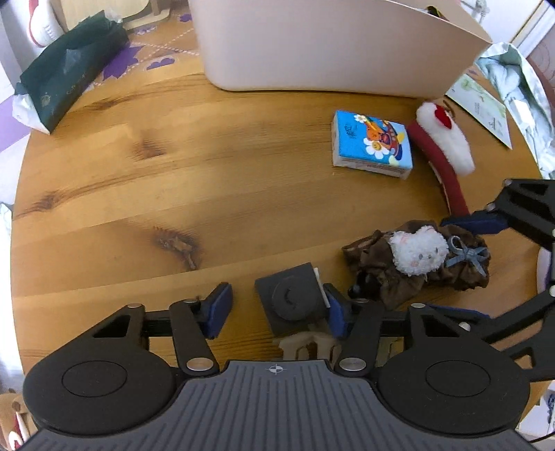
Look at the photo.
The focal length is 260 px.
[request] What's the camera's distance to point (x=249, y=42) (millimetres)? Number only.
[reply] 146
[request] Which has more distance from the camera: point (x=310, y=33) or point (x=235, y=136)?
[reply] point (x=235, y=136)
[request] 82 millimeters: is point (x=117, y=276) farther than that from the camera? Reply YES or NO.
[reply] YES
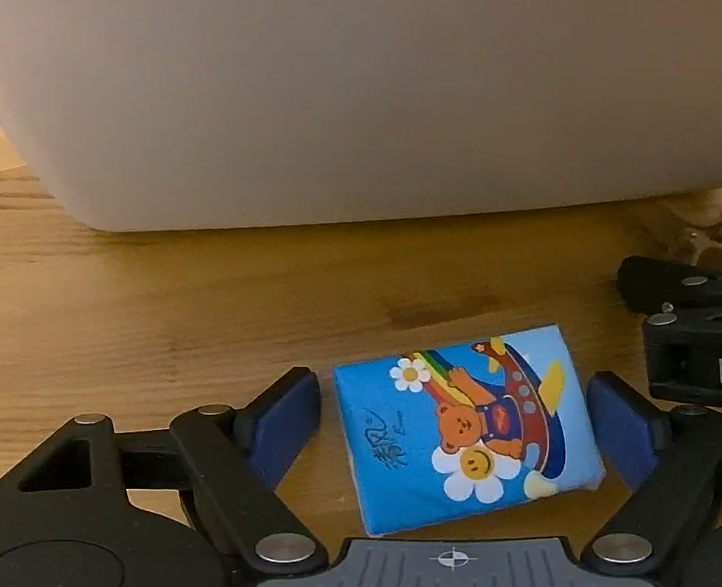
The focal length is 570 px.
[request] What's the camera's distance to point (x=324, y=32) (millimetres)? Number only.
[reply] 106
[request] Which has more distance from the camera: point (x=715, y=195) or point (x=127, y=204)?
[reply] point (x=715, y=195)
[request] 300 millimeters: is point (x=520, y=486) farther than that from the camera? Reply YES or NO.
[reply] NO
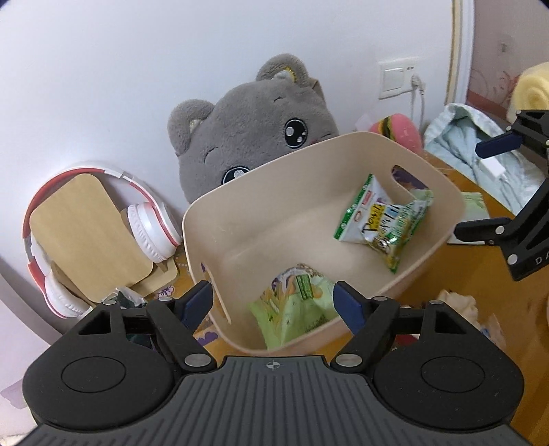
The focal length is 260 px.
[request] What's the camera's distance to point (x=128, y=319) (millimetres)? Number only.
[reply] 82
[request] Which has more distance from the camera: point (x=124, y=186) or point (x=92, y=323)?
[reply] point (x=124, y=186)
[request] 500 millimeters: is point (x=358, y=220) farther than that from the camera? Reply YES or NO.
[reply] NO
